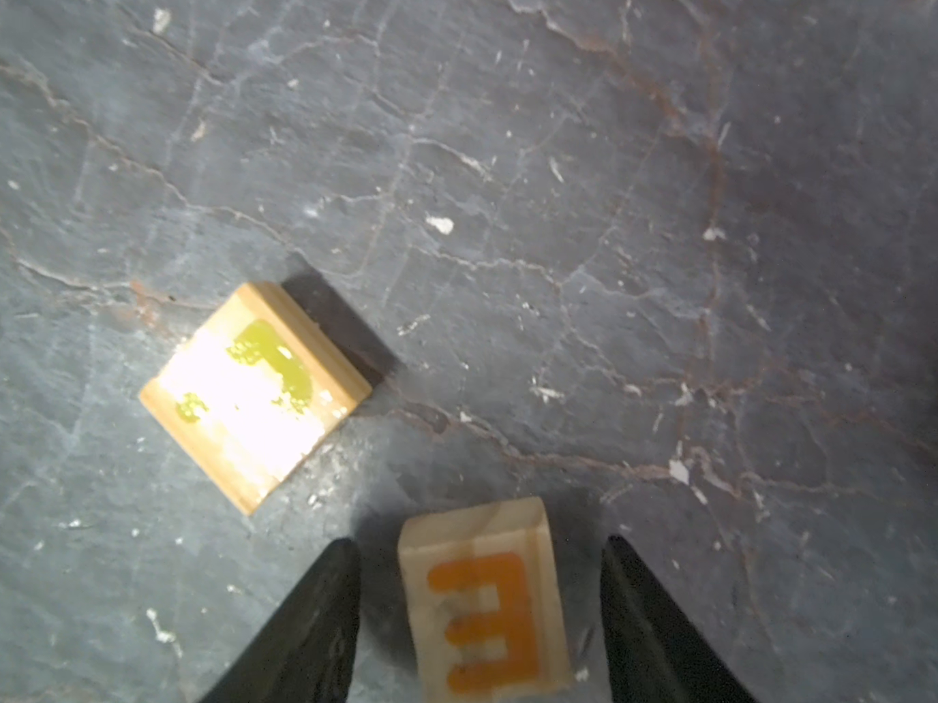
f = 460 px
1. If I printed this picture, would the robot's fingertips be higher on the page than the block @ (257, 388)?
no
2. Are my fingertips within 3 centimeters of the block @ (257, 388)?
no
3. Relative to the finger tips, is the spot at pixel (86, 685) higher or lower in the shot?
lower
